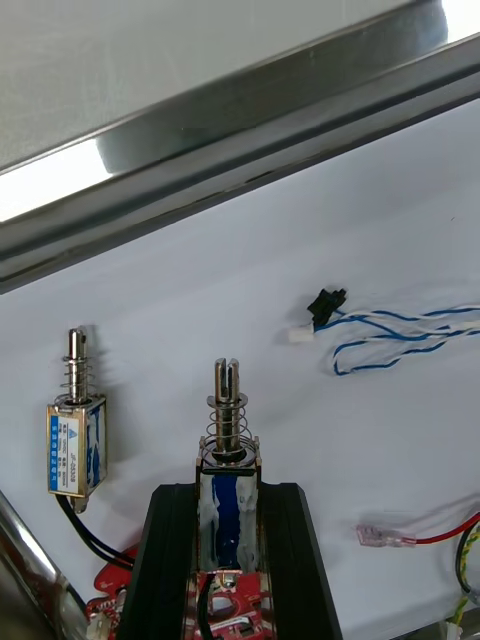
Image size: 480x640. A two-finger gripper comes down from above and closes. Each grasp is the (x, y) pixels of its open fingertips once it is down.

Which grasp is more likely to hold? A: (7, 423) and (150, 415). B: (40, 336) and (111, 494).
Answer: A

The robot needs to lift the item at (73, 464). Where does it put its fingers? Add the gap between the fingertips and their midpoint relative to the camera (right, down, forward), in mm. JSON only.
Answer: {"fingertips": [[20, 408], [134, 404]], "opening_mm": 38, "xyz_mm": [-52, 33, 132]}

